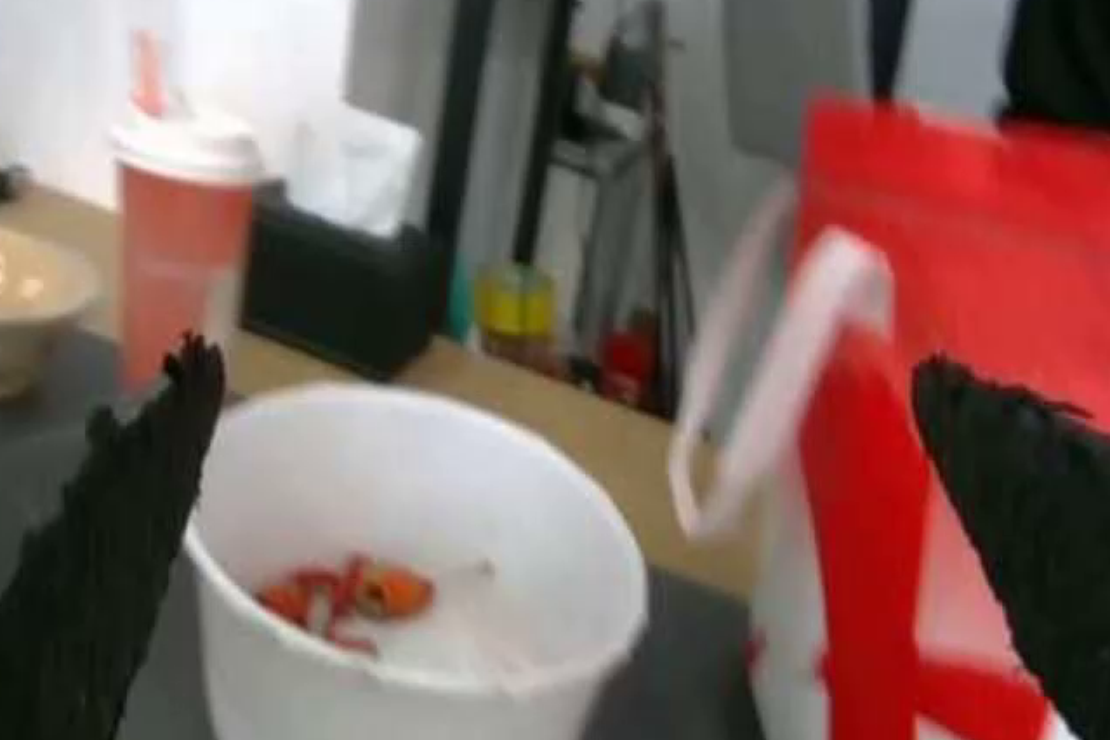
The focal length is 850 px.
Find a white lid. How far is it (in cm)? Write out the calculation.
Location: (198, 148)
Endpoints: (113, 144), (257, 150)
Size in pixels = sqrt((257 - 113)^2 + (150 - 144)^2) = 144 px
Actual size: about 8.1 cm
Distance = focal length * actual size / size in pixels = 850 * 8.1 / 144 = 47.8 cm
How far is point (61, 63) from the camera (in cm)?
103.1
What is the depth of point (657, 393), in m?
2.96
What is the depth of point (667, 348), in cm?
293.3
